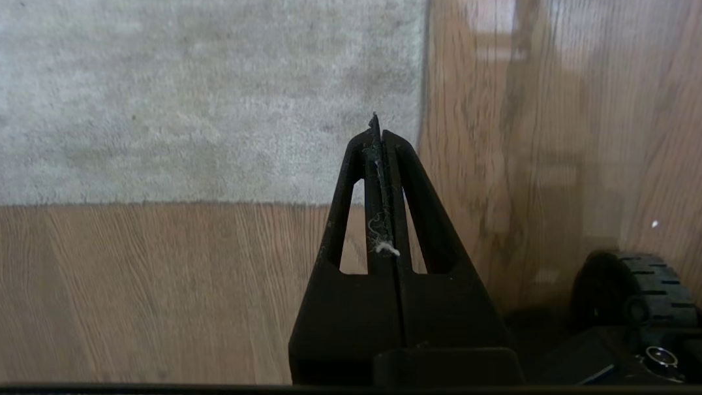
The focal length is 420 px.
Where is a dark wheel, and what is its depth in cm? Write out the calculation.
Position in the image: (630, 292)
Opposite edges: (572, 290), (686, 289)
Apparent size = sqrt((686 - 572)**2 + (290 - 289)**2) = 114 px
Actual size ~ 13.0 cm
Depth = focal length * actual size / apparent size = 420 * 13.0 / 114 = 47.9 cm
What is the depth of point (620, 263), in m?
0.479
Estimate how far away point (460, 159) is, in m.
0.514
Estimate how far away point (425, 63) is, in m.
0.474
